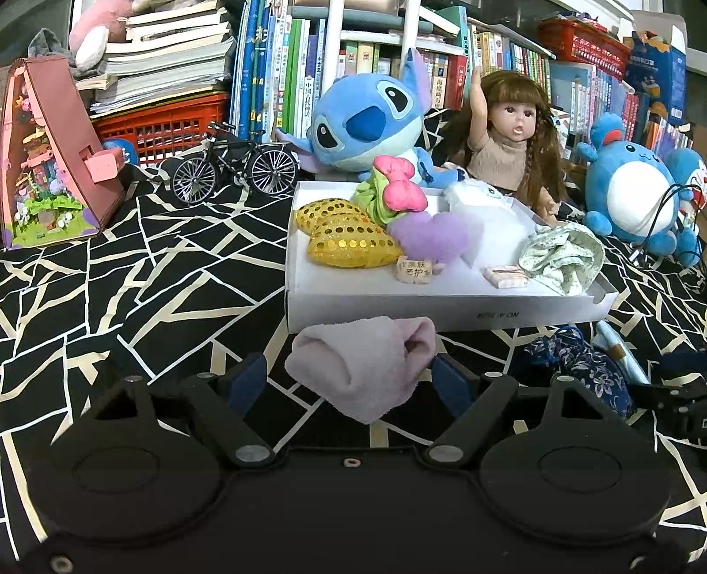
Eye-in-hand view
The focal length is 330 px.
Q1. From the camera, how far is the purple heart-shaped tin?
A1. No purple heart-shaped tin visible

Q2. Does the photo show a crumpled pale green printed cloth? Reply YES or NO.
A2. YES

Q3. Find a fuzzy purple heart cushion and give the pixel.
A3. [431, 233]

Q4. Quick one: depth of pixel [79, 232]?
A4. 12 in

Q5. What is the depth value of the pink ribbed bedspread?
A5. Pink ribbed bedspread not found

